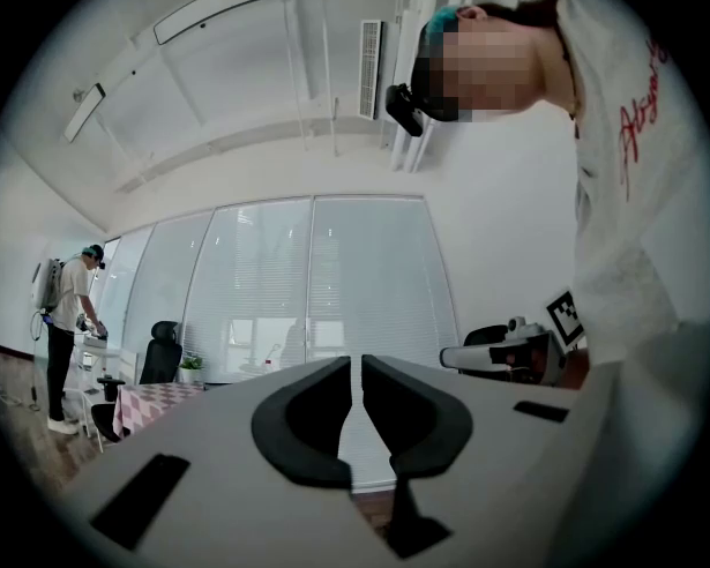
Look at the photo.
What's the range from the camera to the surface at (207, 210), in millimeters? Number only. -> 1491
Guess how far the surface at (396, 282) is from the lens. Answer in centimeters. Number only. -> 130.0
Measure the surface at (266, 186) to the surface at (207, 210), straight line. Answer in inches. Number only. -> 28.8
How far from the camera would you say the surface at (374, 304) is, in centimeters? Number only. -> 124.5
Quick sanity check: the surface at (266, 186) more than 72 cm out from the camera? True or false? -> True.
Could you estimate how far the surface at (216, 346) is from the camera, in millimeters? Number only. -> 1112
